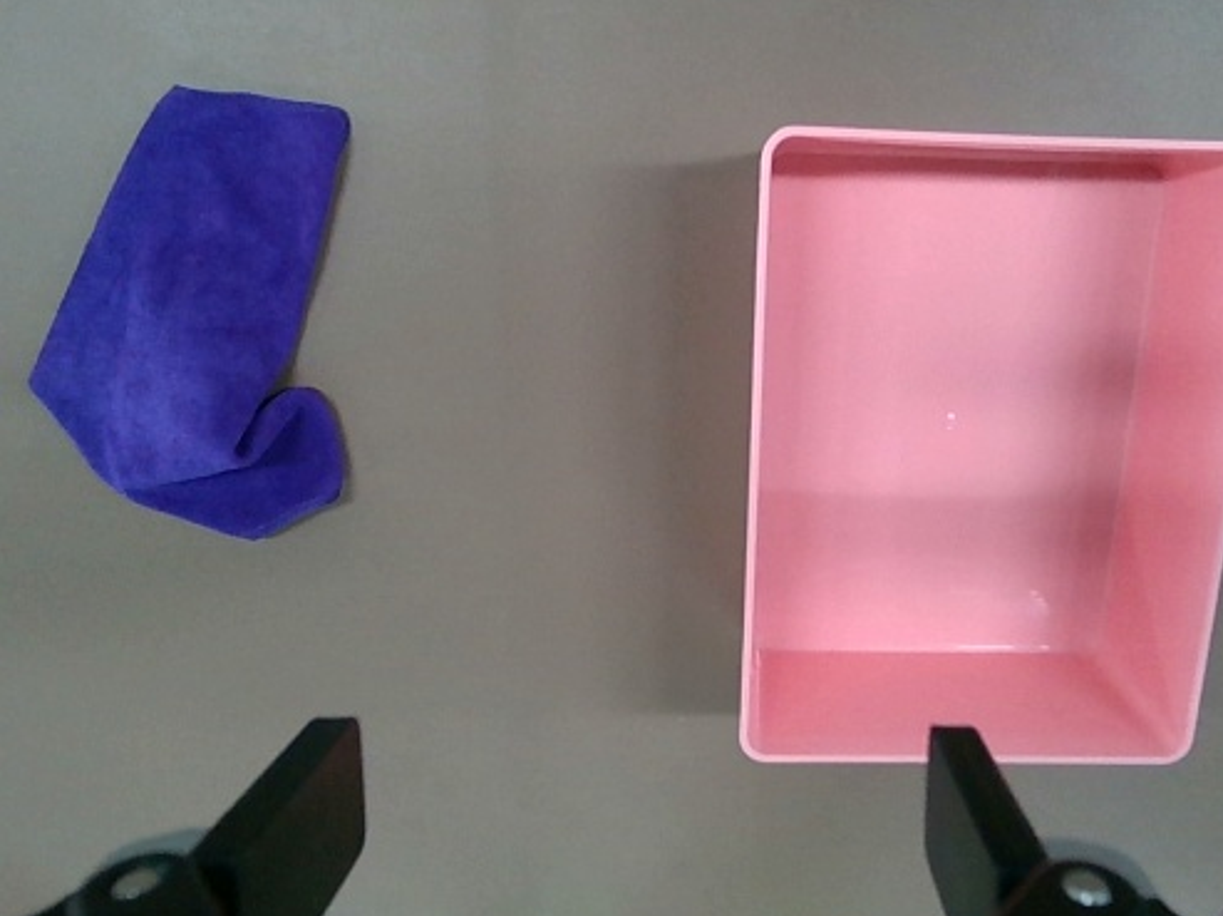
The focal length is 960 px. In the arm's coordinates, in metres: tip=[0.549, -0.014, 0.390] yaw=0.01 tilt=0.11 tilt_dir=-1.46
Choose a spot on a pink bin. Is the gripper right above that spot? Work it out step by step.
Pink bin: pixel (1013, 326)
Going straight down, the gripper lands at: (684, 347)
Gap right in the image ≈ 0.187 m
Gap up in the image ≈ 0.009 m
Image right, in the arm's axes = (cos(yaw), sin(yaw)) = (cos(0.01), sin(0.01)) = (1.000, 0.010)
Image up, in the arm's axes = (-sin(yaw), cos(yaw)) = (-0.010, 1.000)
Move = gap right · image right + gap up · image up = 0.187 · (1.000, 0.010) + 0.009 · (-0.010, 1.000) = (0.187, 0.011) m
Target = tip + move = (0.549, -0.014) + (0.187, 0.011) = (0.736, -0.003) m
Distance to move = √(0.187² + 0.011²) = 0.187 m
Lined up (within 0.02 m)? 0.187 ≥ 0.02, so no
